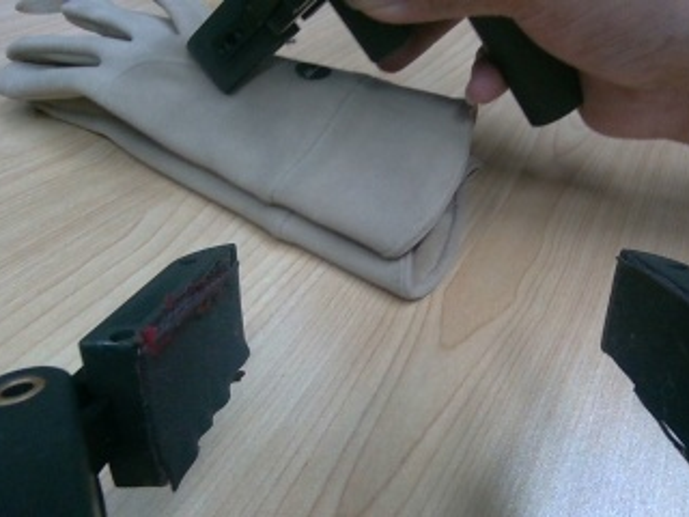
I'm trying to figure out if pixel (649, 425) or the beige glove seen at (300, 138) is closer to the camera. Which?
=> Pixel (649, 425)
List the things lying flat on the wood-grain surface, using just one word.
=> Gloves
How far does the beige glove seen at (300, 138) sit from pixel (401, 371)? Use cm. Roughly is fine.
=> 10 cm
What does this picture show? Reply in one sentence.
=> A hand holds a black device over long beige gloves on a wood-grain surface, with black gripper jaws in the foreground.
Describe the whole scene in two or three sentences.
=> Long beige gloves lie across a light wood-grain surface. At the top right, a person's hand holds a black device against them. Two black gripper jaws stand open in the foreground, and the left one has red marks on it.
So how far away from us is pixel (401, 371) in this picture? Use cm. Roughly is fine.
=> 14 cm
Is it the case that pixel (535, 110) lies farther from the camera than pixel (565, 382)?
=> Yes
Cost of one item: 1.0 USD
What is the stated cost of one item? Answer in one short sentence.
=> One item costs 1.0 USD.
